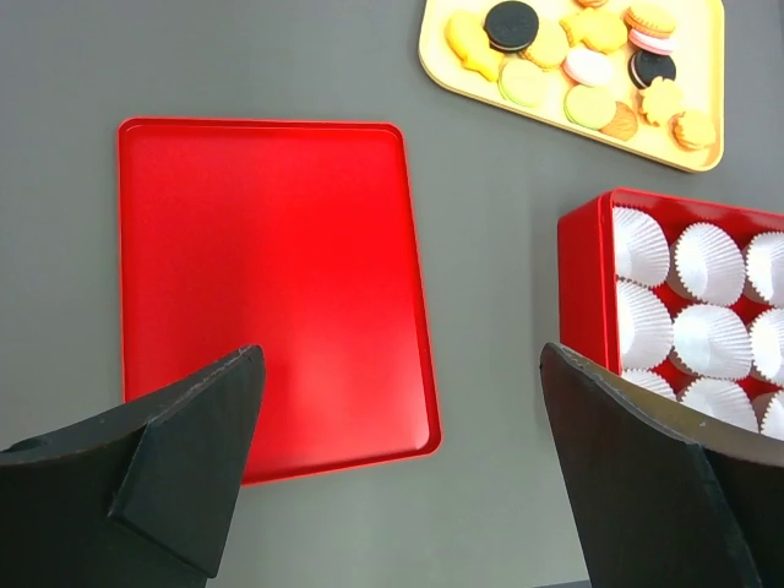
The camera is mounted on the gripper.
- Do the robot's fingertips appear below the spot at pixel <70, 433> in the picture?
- No.
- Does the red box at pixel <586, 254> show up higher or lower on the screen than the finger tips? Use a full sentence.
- The red box at pixel <586, 254> is higher in the camera image.
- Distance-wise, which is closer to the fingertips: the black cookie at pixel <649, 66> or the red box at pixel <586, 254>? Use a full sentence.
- Between the black cookie at pixel <649, 66> and the red box at pixel <586, 254>, the closer to the fingers is the red box.
